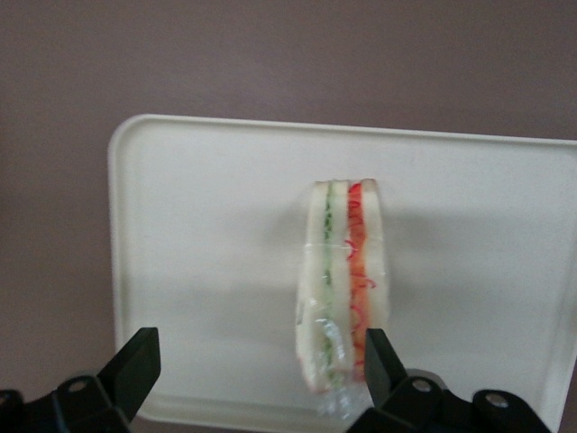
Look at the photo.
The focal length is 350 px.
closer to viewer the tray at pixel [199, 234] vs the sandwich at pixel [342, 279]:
sandwich
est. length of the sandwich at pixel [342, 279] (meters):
0.137
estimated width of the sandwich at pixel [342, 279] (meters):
0.057
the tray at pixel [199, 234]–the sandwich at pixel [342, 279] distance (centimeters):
13.5
